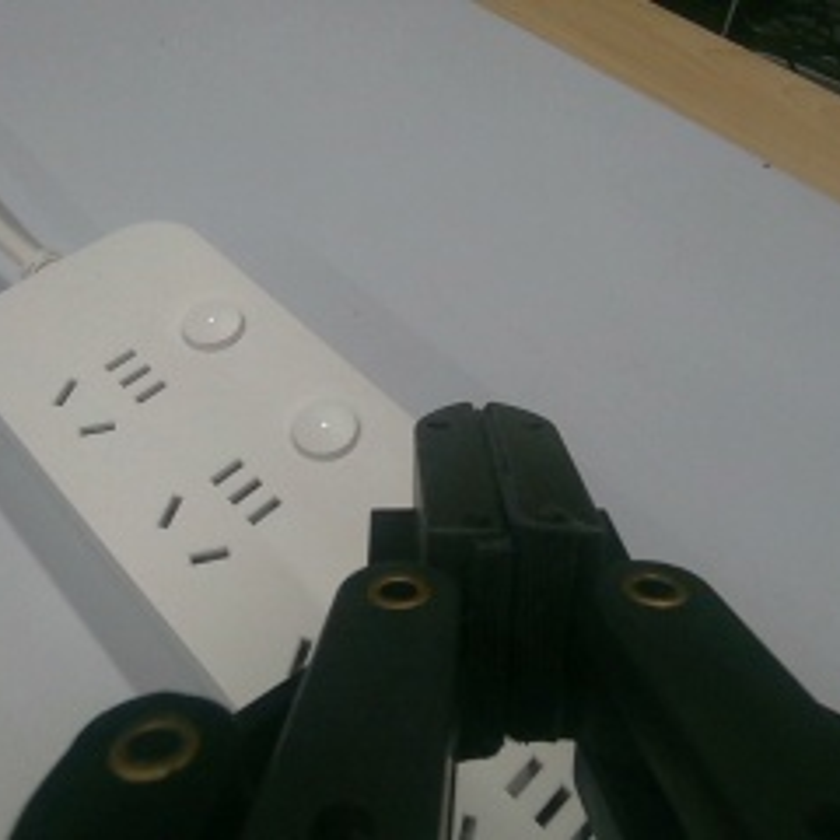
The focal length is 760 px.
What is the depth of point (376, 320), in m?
0.23
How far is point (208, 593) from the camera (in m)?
0.14
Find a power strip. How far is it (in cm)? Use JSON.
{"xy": [218, 446], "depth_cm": 16.2}
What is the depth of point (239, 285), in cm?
18.9
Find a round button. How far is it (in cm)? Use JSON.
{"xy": [327, 428], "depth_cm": 16.3}
